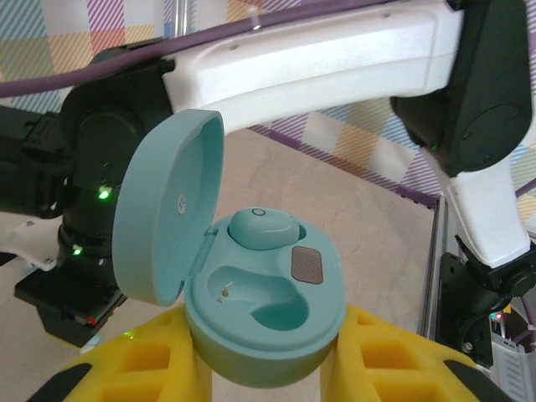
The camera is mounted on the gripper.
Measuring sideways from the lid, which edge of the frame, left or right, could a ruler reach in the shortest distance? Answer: left
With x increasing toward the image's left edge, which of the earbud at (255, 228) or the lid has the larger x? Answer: the lid
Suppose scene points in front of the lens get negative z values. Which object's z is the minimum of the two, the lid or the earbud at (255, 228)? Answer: the earbud
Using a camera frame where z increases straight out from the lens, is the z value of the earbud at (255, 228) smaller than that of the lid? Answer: no
